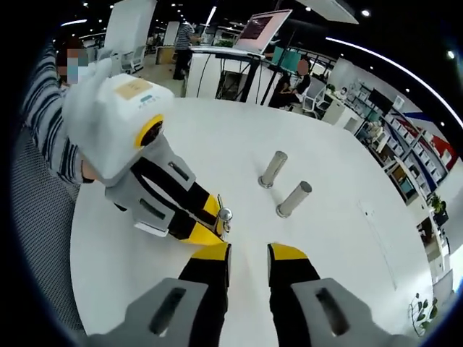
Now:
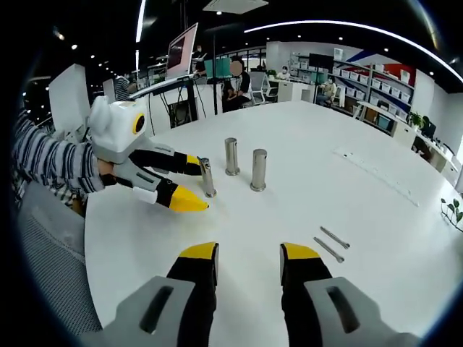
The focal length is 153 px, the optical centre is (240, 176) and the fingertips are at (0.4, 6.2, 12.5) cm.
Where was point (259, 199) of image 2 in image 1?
[279, 226]
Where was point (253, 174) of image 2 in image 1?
[286, 199]
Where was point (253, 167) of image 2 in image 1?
[290, 194]
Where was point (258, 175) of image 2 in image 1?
[291, 203]
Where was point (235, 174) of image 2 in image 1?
[266, 187]
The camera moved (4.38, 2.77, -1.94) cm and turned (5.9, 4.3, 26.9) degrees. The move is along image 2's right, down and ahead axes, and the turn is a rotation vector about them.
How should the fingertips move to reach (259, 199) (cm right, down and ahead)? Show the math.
Match in image 1: (279, 226)
Lens distortion: too large to triangulate
Depth ≈ 22.8 cm
Right of the camera = (x - centre x) * depth / focal length = (259 - 240) * 22.8 / 153 = 2.8 cm
Down from the camera = (y - centre y) * depth / focal length = (199 - 176) * 22.8 / 153 = 3.4 cm
From the fingertips = (right, down, depth) - fingertips = (2.8, 3.4, 22.8) - (0.4, 6.2, 12.5) = (2.4, -2.8, 10.3) cm
Between the fingers? no
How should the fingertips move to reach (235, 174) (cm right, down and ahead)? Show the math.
Match in image 1: (266, 187)
Lens distortion: small
With the camera's turn undone = (266, 187) rotated by (-5.9, -4.3, -26.9) degrees = (261, 192)
Disparity in x = 261 - 235 = 26 px
Pixels from centre = 261 - 240 = 21 px
Depth = (focal length * move right - pixels from centre * move ahead) / disparity = (153 * 4.38 - 21 * (-1.94)) / 26 = (670.14 - (-40.74)) / 26 = 710.88 / 26 = 27.3 cm
Right of the camera = (x - centre x) * depth / focal length = (235 - 240) * 27.3 / 153 = -0.9 cm
Down from the camera = (y - centre y) * depth / focal length = (174 - 176) * 27.3 / 153 = -0.4 cm
From the fingertips = (right, down, depth) - fingertips = (-0.9, -0.4, 27.3) - (0.4, 6.2, 12.5) = (-1.3, -6.6, 14.8) cm
Between the fingers? no
